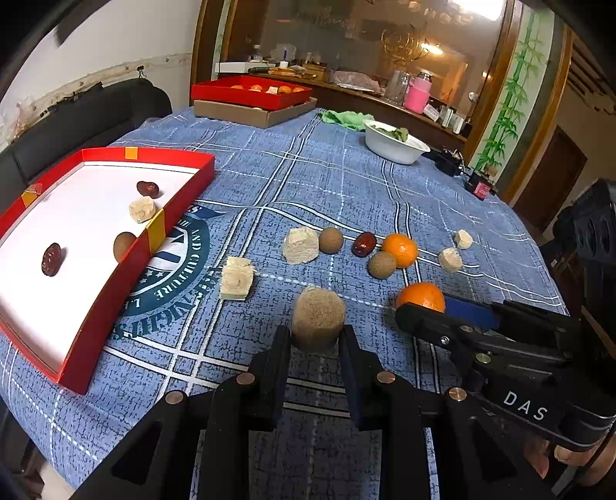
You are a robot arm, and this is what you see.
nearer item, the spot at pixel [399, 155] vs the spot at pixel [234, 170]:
spot at pixel [234, 170]
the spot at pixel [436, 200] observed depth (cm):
32.7
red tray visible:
True.
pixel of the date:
[364, 243]
